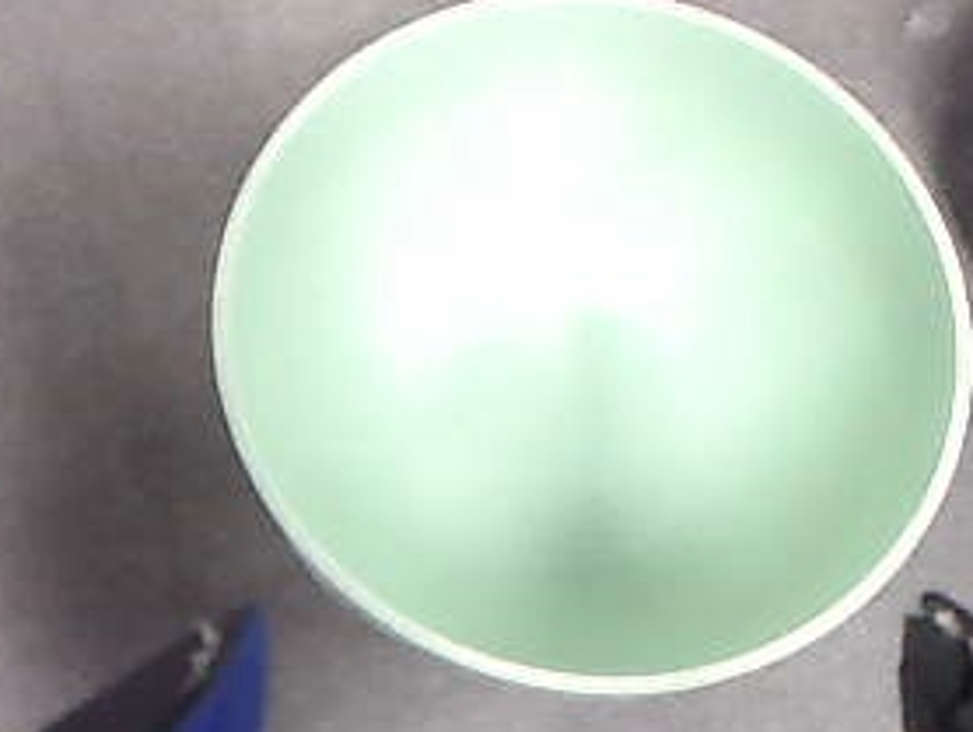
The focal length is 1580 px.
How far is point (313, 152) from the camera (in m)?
0.33
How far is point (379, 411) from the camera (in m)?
0.36
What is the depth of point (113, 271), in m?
0.39
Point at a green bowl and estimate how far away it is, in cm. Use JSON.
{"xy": [589, 302], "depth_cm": 39.0}
